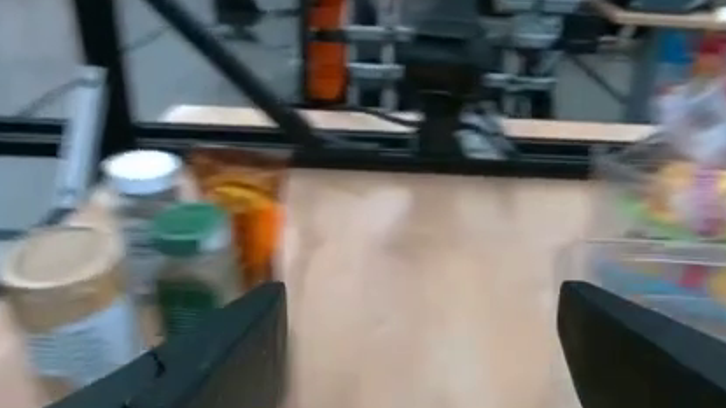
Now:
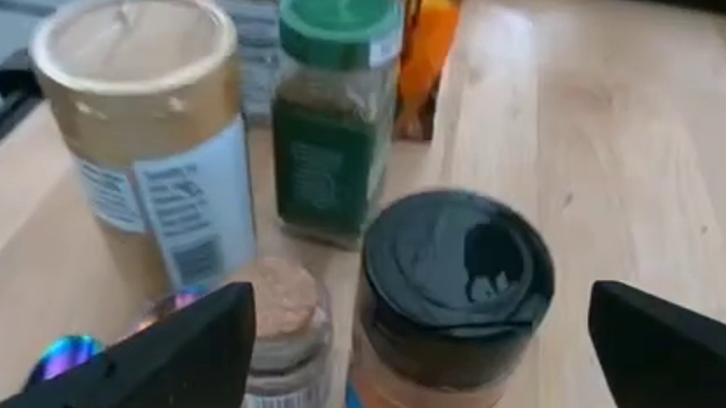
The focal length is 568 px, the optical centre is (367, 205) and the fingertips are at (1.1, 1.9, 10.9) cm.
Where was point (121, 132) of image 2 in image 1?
[55, 310]
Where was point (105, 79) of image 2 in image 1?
[46, 280]
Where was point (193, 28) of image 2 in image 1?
[93, 243]
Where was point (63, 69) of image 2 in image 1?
[20, 278]
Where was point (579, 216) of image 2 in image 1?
[388, 332]
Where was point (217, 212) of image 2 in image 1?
[112, 355]
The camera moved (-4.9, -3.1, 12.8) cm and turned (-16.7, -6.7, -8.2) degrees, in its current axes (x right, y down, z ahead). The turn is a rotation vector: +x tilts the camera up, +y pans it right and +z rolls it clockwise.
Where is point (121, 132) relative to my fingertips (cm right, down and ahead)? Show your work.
Same point in image 1: (55, 310)
Lens distortion: small
Without the rotation = (55, 310) rotated by (16.7, 6.7, 8.2) degrees = (137, 104)
Parallax in y = 104 - 132 = -28 px
Pixels from centre = 104 - 205 = -101 px
Depth = (focal length * move down - pixels from centre * move ahead) / parallax = (568 * (-3.1) - (-101) * 12.8) / (-28) = (-1760.8 - (-1292.8)) / (-28) = -468 / (-28) = 16.7 cm
Right of the camera = (x - centre x) * depth / focal length = (121 - 367) * 16.7 / 568 = -7.2 cm
Down from the camera = (y - centre y) * depth / focal length = (132 - 205) * 16.7 / 568 = -2.1 cm
Offset = (right, down, depth) - fingertips = (-7.2, -2.1, 16.7) - (1.1, 1.9, 10.9) = (-8.3, -4.0, 5.8) cm
If I closed now, would that point be between the fingertips? no
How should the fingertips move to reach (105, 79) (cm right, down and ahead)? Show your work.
Same point in image 1: (46, 280)
Lens distortion: small, but the shift is too small to rely on once the turn is undone
Depth ≈ 15.9 cm
Right of the camera = (x - centre x) * depth / focal length = (105 - 367) * 15.9 / 568 = -7.3 cm
Down from the camera = (y - centre y) * depth / focal length = (79 - 205) * 15.9 / 568 = -3.5 cm
Offset = (right, down, depth) - fingertips = (-7.3, -3.5, 15.9) - (1.1, 1.9, 10.9) = (-8.4, -5.4, 5.0) cm
If I closed now, would that point be between the fingertips? no
